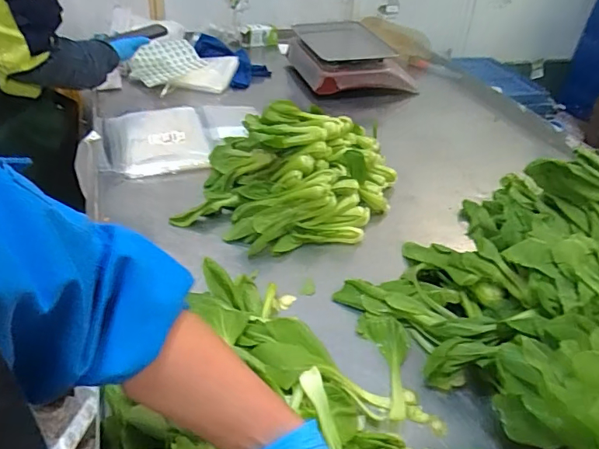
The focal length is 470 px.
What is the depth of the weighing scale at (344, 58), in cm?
145.9
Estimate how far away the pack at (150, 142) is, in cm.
106.9
